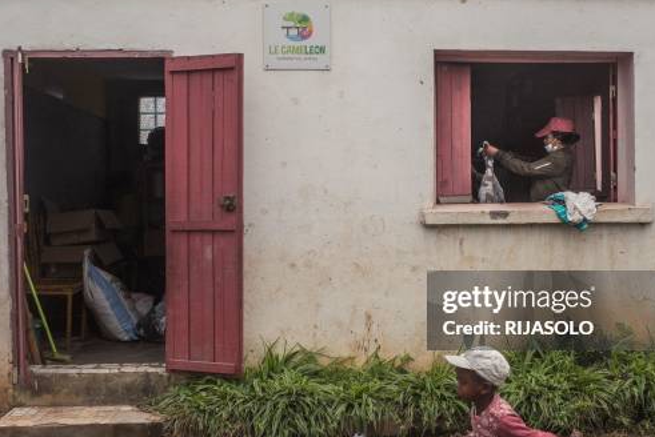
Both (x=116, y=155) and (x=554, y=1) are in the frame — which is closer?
(x=554, y=1)

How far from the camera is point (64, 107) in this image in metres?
8.41

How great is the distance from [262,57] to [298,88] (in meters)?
0.35

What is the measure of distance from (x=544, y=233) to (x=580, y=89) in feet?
4.97

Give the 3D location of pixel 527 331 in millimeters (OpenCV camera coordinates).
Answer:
(1571, 885, 5953)

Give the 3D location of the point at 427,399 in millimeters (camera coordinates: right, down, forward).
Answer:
(712, 1286, 5419)

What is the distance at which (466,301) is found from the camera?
19.4 feet

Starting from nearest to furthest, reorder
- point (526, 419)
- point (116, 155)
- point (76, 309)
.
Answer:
point (526, 419) → point (76, 309) → point (116, 155)

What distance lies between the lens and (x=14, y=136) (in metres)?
5.70

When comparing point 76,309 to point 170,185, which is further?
point 76,309

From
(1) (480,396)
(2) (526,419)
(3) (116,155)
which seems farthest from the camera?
(3) (116,155)

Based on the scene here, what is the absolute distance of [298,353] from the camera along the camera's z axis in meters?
5.83

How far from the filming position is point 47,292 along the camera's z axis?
22.6 ft

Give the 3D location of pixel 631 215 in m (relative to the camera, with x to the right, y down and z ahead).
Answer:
(2.37, -0.03, 5.87)

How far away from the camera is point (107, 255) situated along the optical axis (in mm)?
8024

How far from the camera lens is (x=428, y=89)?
584 centimetres

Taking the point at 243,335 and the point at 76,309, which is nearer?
the point at 243,335

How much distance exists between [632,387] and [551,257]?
112 centimetres

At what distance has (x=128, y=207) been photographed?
32.3 feet

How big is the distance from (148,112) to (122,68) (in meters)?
1.97

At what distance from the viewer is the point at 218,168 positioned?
5.59m

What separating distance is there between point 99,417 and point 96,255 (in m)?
2.58

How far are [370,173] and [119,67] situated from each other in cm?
430
